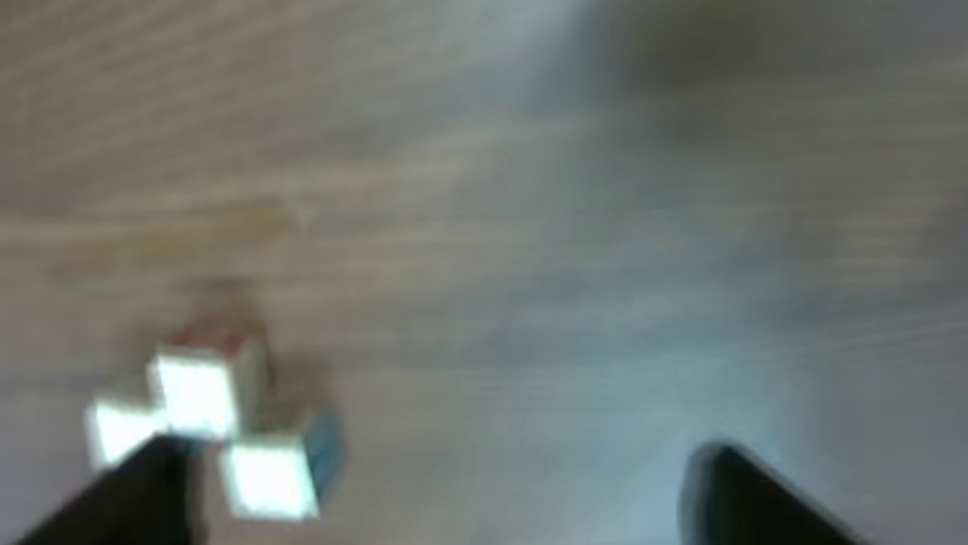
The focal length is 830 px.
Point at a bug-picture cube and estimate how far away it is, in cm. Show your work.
Location: (280, 461)
Edge pixels: (221, 463), (341, 463)
Size in the image = 341 − 221 = 120 px
Actual size ≈ 4.6 cm
Distance = focal length × actual size / size in the image = 830 × 4.6 / 120 = 31.8 cm
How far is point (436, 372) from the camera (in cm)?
31.0
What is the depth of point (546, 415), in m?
0.305
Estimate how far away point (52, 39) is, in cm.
30.5
